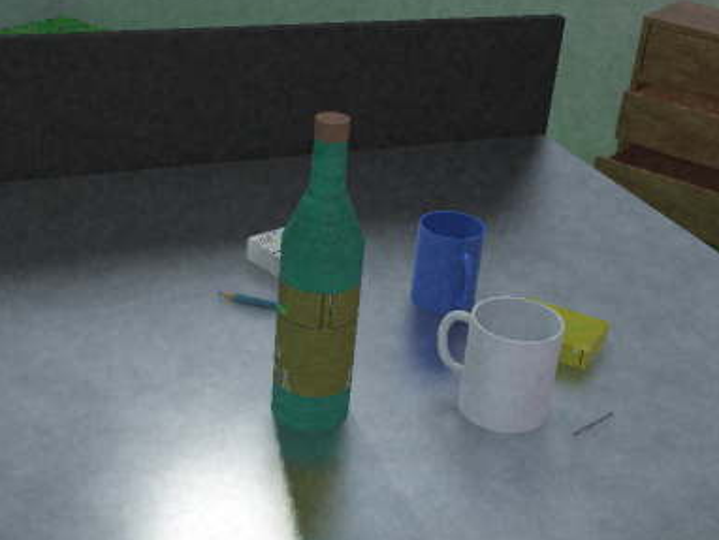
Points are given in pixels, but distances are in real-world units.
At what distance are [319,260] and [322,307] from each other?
4.7 cm

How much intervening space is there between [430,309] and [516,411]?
0.243 metres

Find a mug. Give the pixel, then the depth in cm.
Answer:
(447, 262), 132.2 cm

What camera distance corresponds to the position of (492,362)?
3.685 feet

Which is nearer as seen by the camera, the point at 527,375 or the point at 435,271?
the point at 527,375

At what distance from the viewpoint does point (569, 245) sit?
5.073ft

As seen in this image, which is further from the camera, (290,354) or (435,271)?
(435,271)

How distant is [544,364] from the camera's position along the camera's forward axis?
1125 millimetres

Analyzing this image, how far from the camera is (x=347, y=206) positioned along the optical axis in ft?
3.440

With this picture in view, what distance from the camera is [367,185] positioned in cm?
166.3

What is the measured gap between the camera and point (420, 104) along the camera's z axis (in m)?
1.799

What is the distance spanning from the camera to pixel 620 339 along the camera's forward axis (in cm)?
133.6

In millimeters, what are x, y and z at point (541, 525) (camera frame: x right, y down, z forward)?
(159, 224, 1029)

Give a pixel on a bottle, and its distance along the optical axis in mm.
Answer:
[319,292], 1057 mm

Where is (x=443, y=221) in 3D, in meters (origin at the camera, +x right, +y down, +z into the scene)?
(0.097, -0.057, 1.378)

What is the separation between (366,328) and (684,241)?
1.713ft

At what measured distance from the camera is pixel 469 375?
115.3 centimetres

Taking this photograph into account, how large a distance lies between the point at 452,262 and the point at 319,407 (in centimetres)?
28.7
